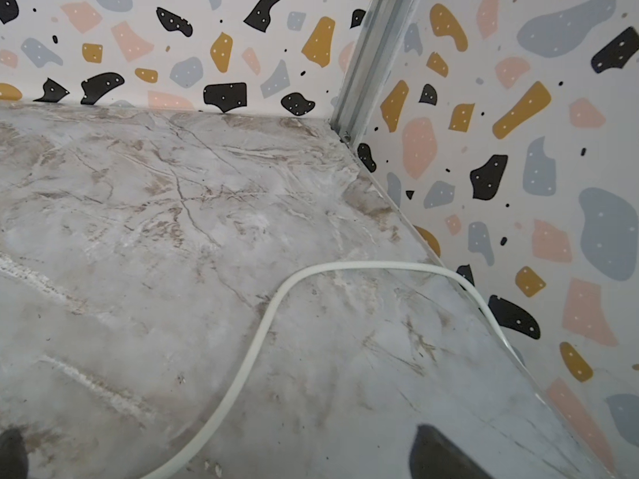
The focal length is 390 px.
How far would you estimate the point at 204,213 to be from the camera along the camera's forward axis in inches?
11.93

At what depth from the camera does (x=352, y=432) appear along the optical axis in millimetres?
221

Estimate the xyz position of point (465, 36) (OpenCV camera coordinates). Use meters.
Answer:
(0.133, -0.183, 0.416)

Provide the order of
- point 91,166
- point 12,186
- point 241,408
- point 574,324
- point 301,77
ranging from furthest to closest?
point 301,77 → point 574,324 → point 91,166 → point 12,186 → point 241,408

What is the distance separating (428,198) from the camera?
1.485ft

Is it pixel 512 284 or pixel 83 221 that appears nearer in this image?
pixel 83 221

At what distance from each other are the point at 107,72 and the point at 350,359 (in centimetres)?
37.2

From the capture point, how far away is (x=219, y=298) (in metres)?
0.250

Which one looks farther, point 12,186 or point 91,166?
point 91,166

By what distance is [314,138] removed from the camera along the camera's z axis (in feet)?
1.494

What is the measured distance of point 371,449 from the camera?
219 millimetres

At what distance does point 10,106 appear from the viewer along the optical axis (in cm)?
31.6

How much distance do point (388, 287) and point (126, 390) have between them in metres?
0.200

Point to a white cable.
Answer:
[251, 351]

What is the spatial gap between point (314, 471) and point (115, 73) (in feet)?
1.331

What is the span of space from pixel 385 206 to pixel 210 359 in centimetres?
23.6

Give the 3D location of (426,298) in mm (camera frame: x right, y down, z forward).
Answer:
(74, 40, 319)

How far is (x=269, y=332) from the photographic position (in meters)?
0.245
